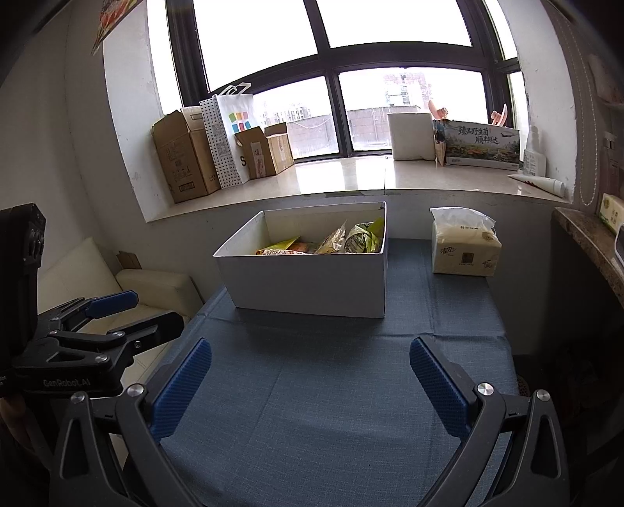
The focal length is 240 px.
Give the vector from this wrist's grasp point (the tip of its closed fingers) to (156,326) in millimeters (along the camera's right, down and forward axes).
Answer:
(-94, -2, -6)

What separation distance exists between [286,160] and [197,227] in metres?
0.497

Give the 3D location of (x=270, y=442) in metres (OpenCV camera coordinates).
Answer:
(-0.045, 0.206, 0.231)

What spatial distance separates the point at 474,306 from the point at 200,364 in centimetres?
40.7

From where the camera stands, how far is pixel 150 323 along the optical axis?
4.80 inches

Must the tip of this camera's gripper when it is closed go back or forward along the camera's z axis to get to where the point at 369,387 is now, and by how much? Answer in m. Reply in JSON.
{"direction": "forward", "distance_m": 0.143}

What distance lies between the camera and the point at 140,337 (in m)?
0.108

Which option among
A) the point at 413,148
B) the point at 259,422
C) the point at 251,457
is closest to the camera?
the point at 251,457

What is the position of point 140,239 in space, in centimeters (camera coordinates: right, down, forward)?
(-76.9, -14.0, 90.7)

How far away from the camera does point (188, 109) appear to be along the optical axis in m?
0.701

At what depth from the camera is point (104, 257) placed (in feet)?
3.284

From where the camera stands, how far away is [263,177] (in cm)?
90.9

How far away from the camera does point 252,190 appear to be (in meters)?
0.729

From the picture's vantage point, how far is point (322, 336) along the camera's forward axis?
1.190 ft

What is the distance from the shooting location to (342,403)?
26.2 centimetres

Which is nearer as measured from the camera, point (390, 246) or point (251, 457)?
point (251, 457)

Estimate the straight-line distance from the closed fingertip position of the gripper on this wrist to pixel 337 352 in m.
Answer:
0.222

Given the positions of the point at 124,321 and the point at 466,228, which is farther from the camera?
the point at 124,321

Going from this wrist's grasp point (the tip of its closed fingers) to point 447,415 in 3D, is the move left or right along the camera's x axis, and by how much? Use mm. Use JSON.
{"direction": "right", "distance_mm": 49}

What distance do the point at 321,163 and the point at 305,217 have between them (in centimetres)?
53.0

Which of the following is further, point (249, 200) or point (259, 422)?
point (249, 200)

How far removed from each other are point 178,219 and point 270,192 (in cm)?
36.9

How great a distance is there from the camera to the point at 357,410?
250 millimetres

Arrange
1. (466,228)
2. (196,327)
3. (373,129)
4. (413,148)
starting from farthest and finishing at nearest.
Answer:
(373,129) → (413,148) → (196,327) → (466,228)

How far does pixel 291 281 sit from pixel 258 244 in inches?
8.19

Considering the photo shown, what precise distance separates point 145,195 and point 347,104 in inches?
37.62

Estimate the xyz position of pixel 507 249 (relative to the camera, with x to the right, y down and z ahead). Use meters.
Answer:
(0.507, -0.054, 0.453)
